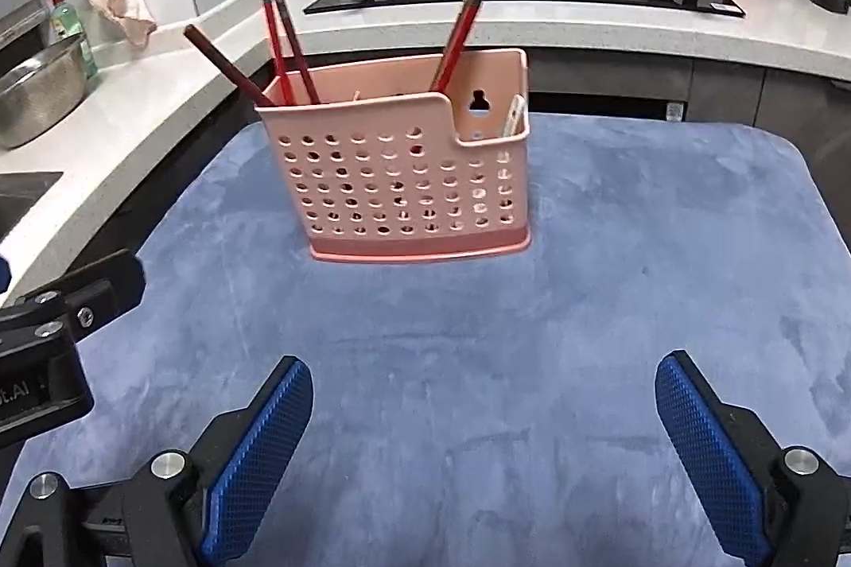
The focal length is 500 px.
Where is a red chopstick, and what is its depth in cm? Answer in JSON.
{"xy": [444, 72], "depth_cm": 32.0}
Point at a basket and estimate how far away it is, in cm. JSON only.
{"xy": [400, 173], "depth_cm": 33.7}
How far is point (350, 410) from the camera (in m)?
0.299
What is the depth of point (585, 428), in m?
0.281
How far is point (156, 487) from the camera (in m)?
0.063
